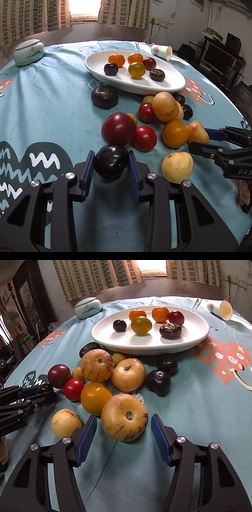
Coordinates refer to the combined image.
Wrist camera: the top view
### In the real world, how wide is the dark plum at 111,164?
2.9 centimetres

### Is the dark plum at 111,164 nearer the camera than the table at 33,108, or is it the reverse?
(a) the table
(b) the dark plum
(b)

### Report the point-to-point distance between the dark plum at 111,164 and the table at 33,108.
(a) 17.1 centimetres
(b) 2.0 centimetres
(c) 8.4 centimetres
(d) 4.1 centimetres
(a)

